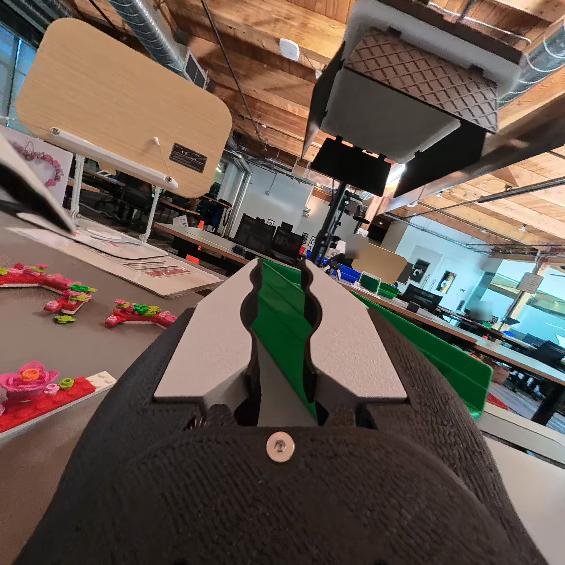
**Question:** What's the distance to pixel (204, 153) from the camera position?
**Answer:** 52 centimeters

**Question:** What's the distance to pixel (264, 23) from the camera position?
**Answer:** 286 centimeters

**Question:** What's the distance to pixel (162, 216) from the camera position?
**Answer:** 492 centimeters

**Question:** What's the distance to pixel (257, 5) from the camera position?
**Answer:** 283 centimeters

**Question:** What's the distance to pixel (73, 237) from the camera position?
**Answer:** 43 centimeters

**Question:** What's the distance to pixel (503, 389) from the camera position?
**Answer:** 376 centimeters

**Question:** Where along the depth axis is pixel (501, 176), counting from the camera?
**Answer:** 399 centimeters

